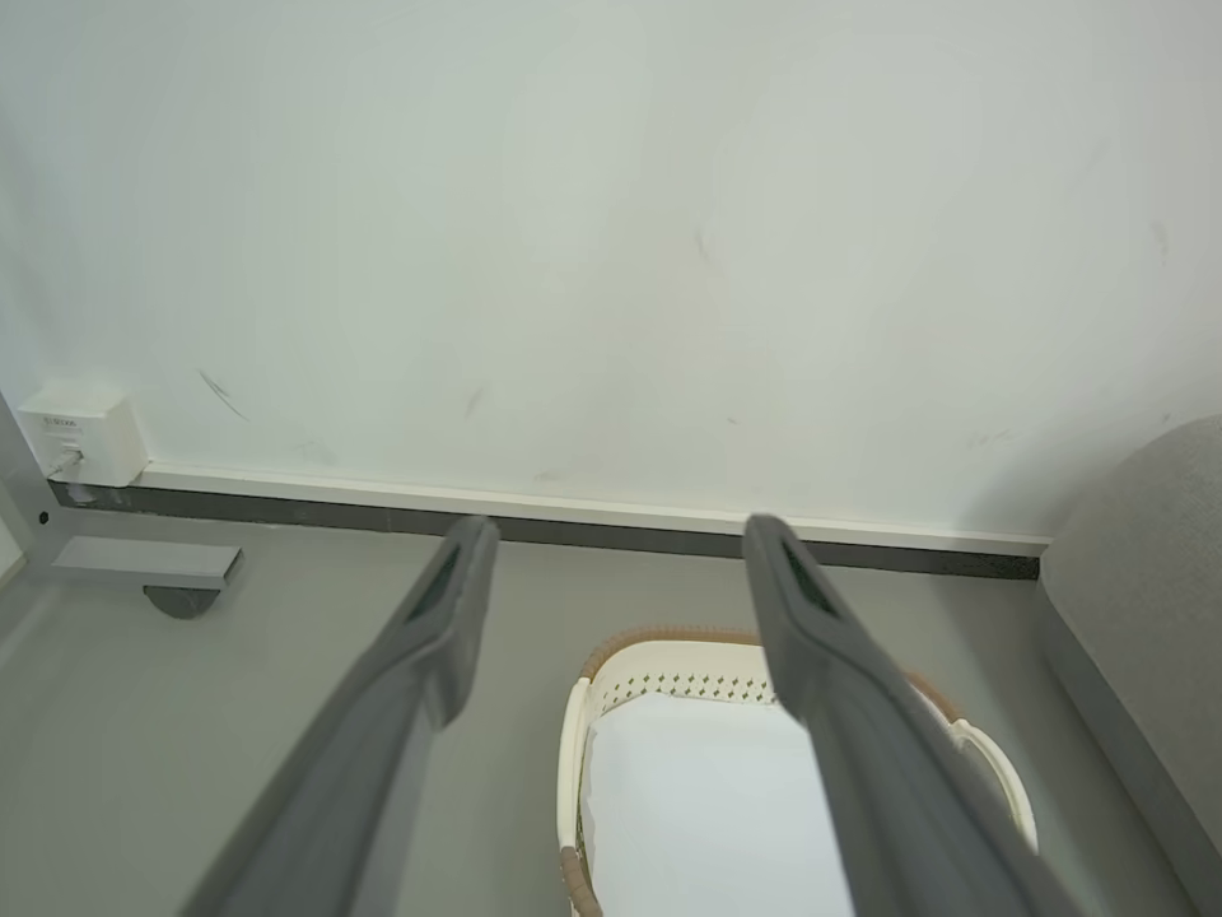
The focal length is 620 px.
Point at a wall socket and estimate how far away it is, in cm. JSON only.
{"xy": [79, 424], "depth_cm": 61.6}
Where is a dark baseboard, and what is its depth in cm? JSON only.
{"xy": [187, 504], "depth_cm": 72.4}
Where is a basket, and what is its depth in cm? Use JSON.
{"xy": [651, 660], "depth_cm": 50.7}
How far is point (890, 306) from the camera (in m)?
0.598
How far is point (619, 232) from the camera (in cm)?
55.4
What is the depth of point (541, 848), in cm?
49.6
